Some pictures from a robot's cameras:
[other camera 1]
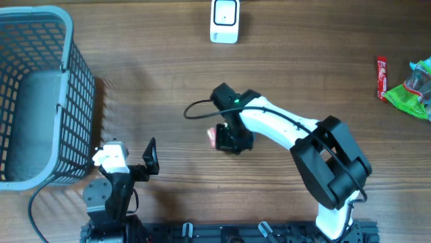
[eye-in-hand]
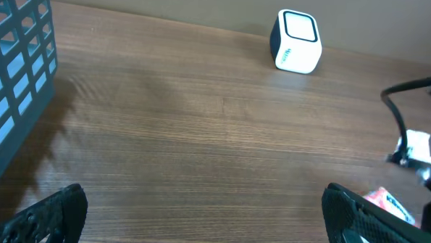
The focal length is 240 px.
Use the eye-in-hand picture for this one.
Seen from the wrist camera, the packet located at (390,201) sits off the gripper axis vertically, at 129mm down.
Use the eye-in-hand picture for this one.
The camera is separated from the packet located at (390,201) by 258mm.
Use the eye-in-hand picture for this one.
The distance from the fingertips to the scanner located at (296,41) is 448mm.
